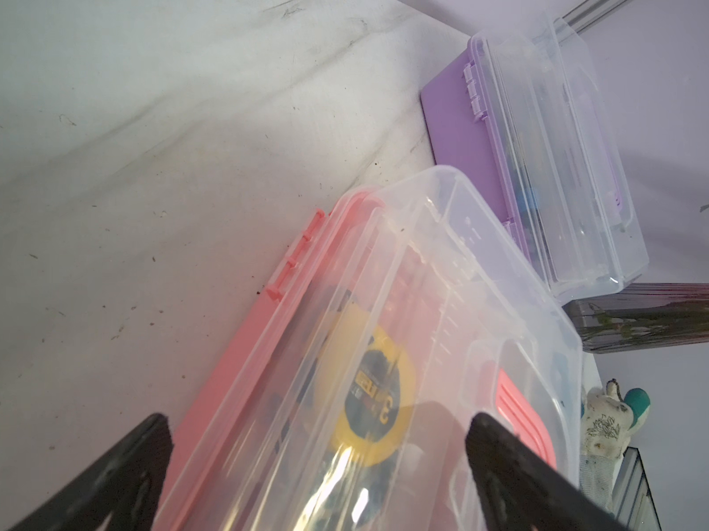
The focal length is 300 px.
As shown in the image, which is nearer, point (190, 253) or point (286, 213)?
point (190, 253)

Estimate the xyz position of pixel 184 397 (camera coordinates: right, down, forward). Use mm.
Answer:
(-94, 68, 156)

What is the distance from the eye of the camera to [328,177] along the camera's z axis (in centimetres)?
24.9

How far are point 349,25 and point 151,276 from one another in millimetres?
299

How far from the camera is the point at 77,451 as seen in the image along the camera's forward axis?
0.407ft

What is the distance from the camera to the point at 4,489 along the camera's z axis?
0.11 meters

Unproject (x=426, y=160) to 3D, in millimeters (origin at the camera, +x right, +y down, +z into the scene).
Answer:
(80, -112, 350)

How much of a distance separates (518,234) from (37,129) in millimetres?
360

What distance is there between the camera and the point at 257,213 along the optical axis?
0.662ft

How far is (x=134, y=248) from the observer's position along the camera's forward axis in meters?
0.15

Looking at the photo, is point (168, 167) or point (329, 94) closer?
point (168, 167)

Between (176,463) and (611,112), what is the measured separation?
0.76 m

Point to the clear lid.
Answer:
[409, 299]

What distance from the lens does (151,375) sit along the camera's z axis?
0.482ft

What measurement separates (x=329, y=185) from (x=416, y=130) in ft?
0.52

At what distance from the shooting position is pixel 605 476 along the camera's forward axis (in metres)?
0.45

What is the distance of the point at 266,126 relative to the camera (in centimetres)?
21.8

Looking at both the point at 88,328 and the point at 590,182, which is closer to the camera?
the point at 88,328
